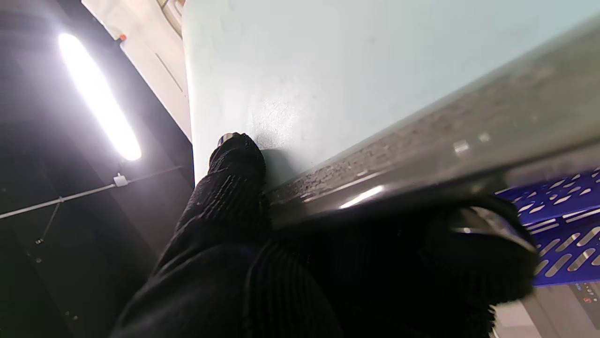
Pixel [175, 145] is how far from the camera in m? Return JSON.
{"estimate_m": 2.26}
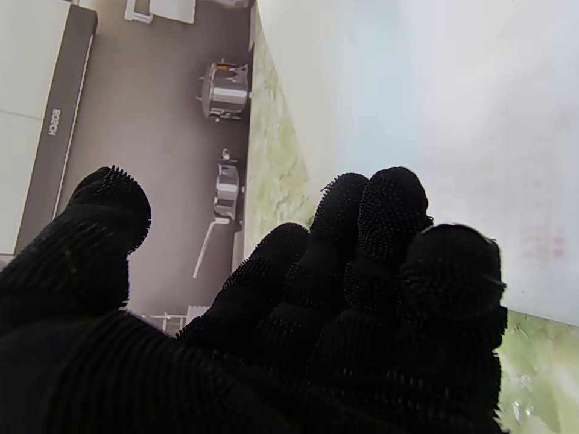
Pixel [255, 307] is how far from the camera in m? Return JSON.
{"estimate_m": 0.10}
